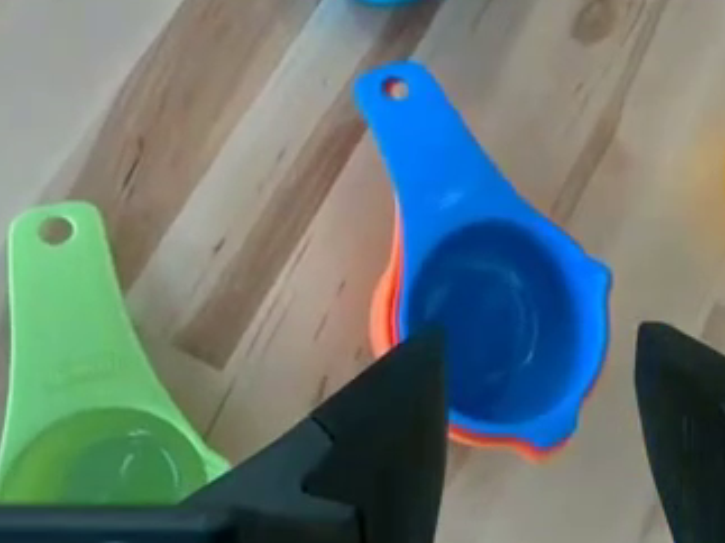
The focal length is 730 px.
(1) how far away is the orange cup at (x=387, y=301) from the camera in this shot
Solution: Its depth is about 25.2 cm.
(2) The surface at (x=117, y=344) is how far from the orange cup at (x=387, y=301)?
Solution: About 8.8 cm, straight-line.
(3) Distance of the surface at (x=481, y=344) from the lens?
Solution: That's 27.6 cm.
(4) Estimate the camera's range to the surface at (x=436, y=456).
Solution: The depth is 9.3 cm.
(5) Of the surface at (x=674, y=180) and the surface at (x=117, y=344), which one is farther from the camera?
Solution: Probably the surface at (x=674, y=180).
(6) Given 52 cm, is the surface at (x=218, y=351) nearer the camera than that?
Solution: yes
